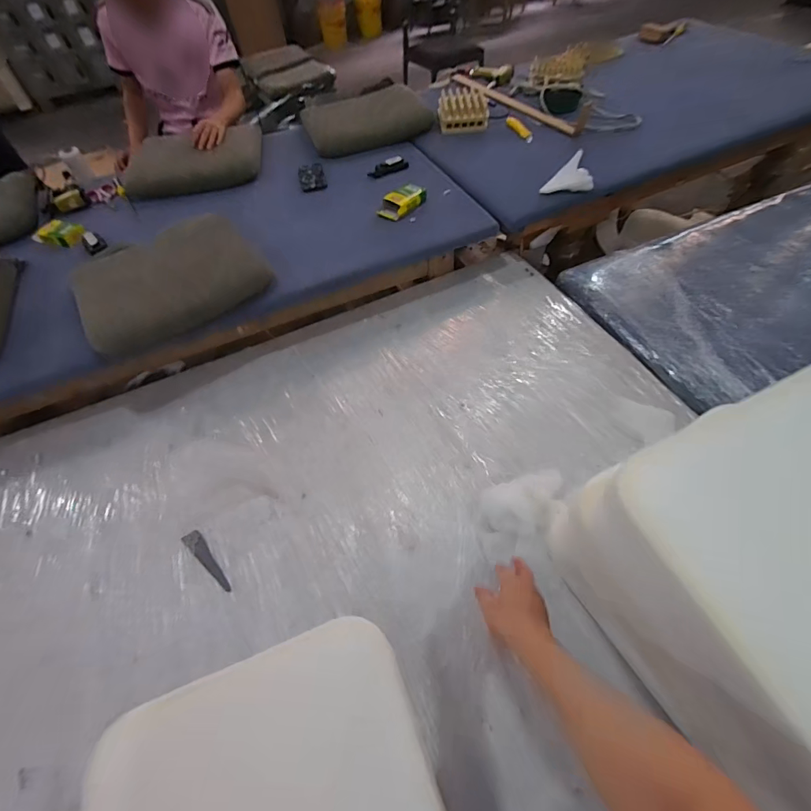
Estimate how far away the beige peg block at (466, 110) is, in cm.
150.9
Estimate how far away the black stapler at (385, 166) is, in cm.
141.1
